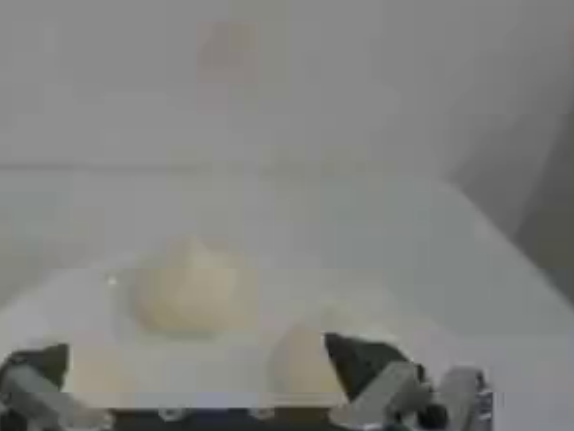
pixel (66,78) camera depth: 677 mm.
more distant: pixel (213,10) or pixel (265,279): Pixel (213,10).
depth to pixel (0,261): 494 mm.
